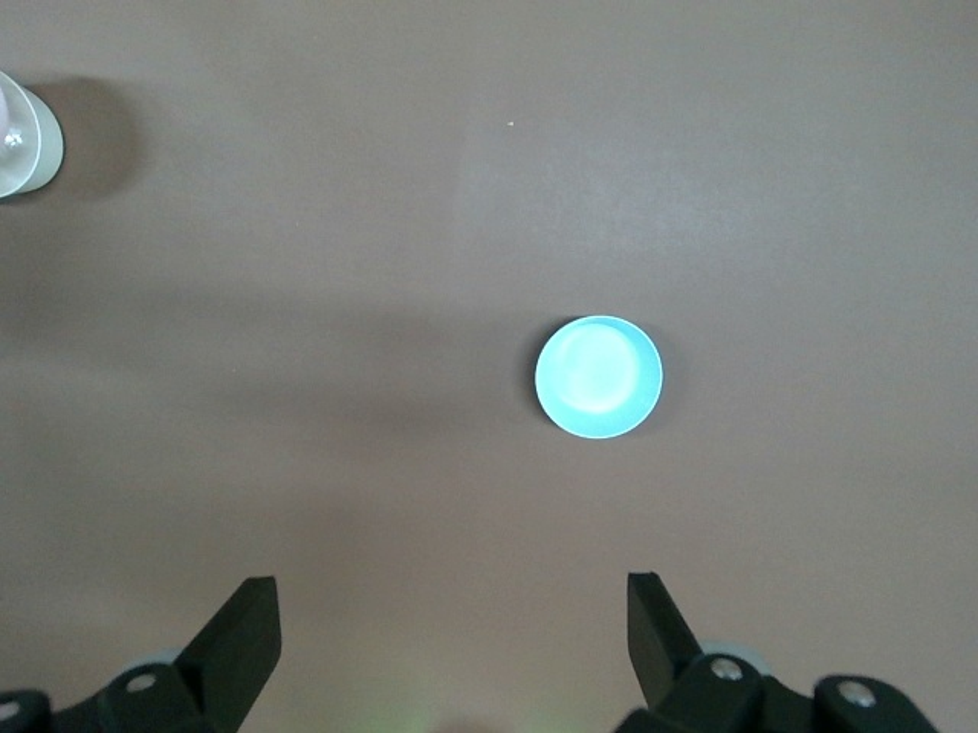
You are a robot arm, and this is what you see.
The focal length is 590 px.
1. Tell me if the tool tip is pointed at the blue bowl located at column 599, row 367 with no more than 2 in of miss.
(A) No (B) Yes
(A) No
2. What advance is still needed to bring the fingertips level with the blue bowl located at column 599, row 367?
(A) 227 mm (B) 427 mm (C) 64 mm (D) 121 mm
(B) 427 mm
